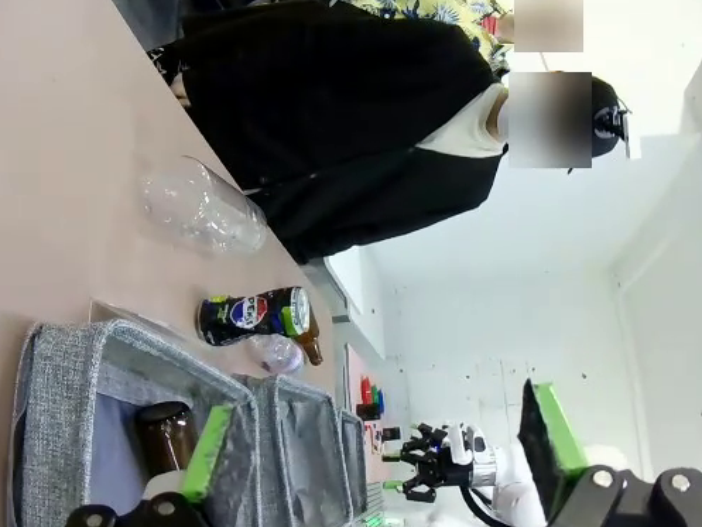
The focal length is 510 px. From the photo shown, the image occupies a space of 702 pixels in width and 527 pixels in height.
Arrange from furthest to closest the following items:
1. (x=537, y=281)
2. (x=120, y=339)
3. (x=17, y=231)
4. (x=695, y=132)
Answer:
(x=537, y=281) → (x=695, y=132) → (x=120, y=339) → (x=17, y=231)

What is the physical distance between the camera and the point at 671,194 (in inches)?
99.36

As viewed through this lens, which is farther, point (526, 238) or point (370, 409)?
point (526, 238)

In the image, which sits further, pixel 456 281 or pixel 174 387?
pixel 456 281

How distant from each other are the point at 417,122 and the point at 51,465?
2.676ft

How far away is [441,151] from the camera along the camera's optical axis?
37.32 inches

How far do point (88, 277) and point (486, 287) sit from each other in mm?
3808

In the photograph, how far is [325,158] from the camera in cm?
95.4

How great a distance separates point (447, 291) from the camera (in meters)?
4.052

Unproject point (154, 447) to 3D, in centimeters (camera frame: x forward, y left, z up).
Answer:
(41.5, 17.6, -16.3)

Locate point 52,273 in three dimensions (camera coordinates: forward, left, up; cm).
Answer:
(34.9, 22.9, -0.7)

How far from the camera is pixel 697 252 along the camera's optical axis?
91.04 inches

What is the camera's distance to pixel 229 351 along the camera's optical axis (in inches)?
26.60

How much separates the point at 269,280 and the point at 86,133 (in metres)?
0.503

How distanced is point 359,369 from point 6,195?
212.7cm

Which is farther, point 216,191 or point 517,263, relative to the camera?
point 517,263

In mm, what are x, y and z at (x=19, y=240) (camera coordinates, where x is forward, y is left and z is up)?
(314, 238, 17)

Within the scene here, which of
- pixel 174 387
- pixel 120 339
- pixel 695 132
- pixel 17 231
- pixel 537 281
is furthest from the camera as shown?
pixel 537 281

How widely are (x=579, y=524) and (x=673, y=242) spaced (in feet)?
10.292

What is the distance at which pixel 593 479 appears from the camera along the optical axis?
0.089m

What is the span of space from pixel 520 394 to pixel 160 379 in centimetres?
351.0

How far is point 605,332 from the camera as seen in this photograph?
11.583 feet

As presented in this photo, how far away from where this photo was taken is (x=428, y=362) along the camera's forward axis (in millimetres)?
3859
